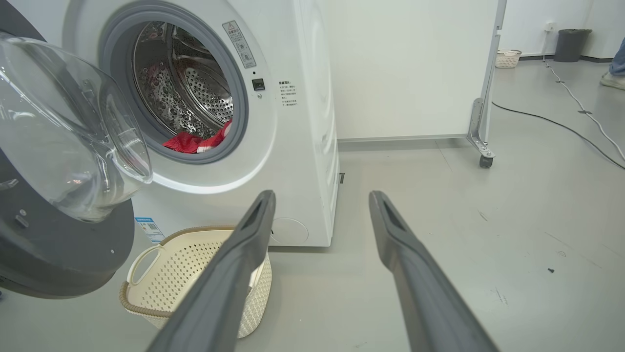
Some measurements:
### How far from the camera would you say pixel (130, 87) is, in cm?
~51.3 centimetres.

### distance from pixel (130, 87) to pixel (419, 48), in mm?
~870 millimetres.

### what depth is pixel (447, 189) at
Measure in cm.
~81.1 centimetres.

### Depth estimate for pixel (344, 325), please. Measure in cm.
~48.1 centimetres.

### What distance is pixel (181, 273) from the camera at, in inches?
~23.6 inches.

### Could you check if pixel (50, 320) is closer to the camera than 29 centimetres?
No.

